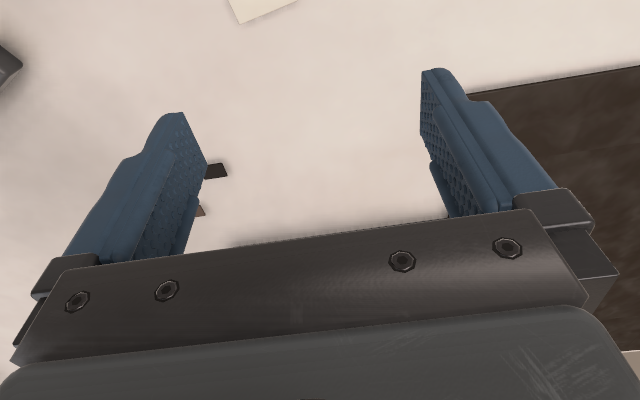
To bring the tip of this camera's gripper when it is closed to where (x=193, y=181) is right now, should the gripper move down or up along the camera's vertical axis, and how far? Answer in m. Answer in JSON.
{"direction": "down", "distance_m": 0.025}

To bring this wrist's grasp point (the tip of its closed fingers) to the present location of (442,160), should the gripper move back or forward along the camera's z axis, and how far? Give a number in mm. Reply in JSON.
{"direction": "back", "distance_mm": 27}

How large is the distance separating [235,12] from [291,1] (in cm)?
5.2

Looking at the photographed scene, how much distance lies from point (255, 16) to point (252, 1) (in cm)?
1.2

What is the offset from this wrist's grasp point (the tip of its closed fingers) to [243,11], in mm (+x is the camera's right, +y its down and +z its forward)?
(-64, -139, 175)

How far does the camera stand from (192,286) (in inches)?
2.59

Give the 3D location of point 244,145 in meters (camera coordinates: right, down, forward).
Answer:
(-0.090, -0.065, 0.427)

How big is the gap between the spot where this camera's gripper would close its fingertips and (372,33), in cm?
24.0

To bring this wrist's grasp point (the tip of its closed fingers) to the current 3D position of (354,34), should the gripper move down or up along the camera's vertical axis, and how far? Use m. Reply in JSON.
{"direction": "up", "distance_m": 0.127}

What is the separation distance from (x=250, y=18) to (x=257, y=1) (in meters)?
0.016

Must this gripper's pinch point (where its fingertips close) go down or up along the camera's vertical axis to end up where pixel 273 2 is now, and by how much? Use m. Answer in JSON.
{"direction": "up", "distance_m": 0.145}

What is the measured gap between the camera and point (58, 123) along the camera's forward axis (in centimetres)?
39.9

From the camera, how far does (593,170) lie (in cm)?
46.1

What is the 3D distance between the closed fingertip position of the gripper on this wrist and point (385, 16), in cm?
24.1

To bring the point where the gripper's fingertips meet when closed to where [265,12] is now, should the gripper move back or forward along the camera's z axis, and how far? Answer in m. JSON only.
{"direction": "forward", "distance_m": 0.177}

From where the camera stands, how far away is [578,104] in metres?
0.395

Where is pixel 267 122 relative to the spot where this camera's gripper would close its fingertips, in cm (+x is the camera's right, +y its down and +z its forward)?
(-5.4, -5.6, 25.7)

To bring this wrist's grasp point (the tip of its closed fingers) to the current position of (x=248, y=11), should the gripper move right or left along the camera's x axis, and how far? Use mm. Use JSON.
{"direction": "left", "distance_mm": 59}

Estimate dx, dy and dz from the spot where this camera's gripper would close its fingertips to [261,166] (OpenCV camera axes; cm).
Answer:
(-6.7, -0.9, 29.9)

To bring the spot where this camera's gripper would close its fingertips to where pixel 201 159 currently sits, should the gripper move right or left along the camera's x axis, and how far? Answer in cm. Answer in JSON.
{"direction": "left", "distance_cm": 4.6}
